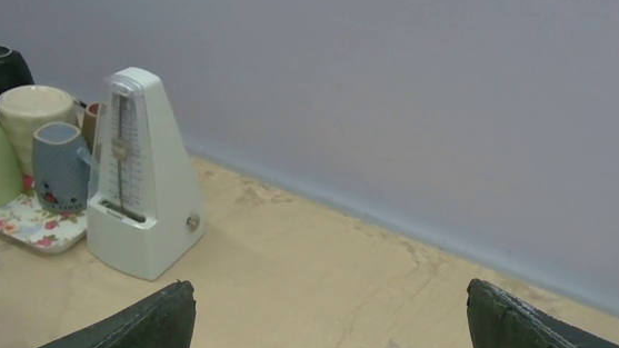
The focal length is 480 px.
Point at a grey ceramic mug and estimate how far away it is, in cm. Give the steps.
Pixel: (60, 167)
Edge pixels: (61, 122), (61, 212)
Size in pixels = 212 - 122 = 90 px
Real size ≈ 10.2 cm
Depth = focal length * real size / size in pixels = 480 * 10.2 / 90 = 54.4 cm
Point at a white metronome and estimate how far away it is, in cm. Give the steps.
Pixel: (146, 204)
Edge pixels: (145, 70), (145, 278)
Size in pixels = 278 - 70 = 208 px
Real size ≈ 20.9 cm
Depth = focal length * real size / size in pixels = 480 * 20.9 / 208 = 48.2 cm
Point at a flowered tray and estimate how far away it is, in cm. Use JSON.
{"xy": [48, 230], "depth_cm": 53.8}
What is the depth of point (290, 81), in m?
0.623
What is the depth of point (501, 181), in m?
0.588
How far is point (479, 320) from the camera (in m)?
0.138
